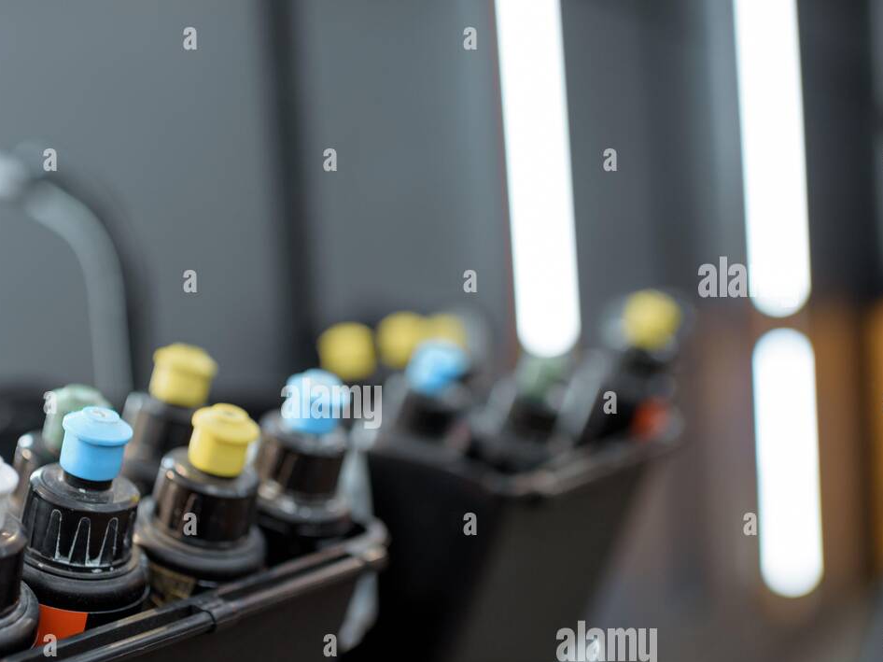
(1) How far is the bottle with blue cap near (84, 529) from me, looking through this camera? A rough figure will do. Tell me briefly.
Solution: Close to 25 inches.
